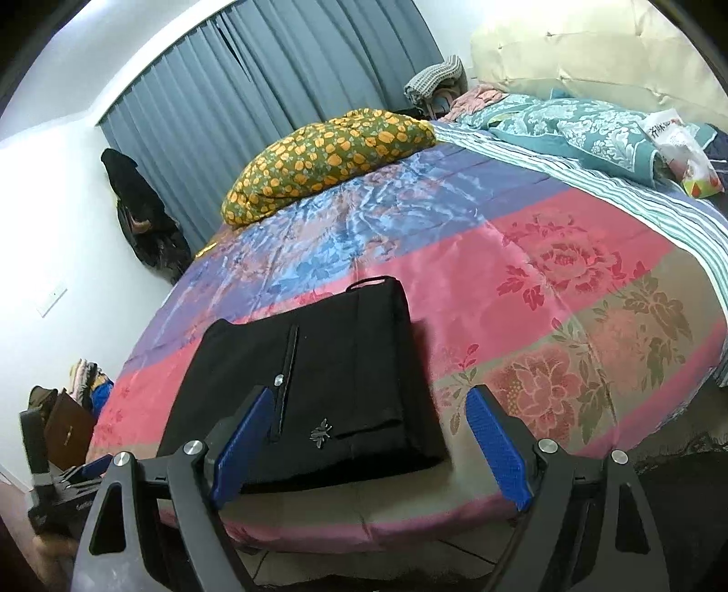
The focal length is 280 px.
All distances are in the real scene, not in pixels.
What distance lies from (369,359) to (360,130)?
0.97 metres

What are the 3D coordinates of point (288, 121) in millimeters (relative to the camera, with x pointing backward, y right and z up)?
(-1915, -681, 1619)

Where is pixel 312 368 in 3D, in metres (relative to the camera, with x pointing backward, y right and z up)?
(-0.227, -0.046, -0.047)

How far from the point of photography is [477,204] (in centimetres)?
46.0

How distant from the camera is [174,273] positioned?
2276 mm

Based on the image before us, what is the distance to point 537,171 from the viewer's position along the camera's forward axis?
0.47m

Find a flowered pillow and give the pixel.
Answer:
(328, 154)

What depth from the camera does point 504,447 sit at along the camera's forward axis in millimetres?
73

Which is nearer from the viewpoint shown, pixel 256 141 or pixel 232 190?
pixel 232 190

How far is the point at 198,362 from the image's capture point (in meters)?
0.33

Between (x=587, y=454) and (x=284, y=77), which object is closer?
(x=587, y=454)

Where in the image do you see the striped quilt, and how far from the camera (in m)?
[546, 283], 0.254 m

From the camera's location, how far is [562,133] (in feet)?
1.40

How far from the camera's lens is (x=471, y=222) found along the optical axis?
417mm

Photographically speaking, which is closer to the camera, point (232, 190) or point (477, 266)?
point (477, 266)

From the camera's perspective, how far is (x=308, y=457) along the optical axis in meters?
0.17

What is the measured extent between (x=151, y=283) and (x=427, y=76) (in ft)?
9.83

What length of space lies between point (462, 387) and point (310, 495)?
0.517 feet

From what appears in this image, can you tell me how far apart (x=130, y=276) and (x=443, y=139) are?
2.62 metres

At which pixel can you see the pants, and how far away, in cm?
(314, 387), 21.1 cm
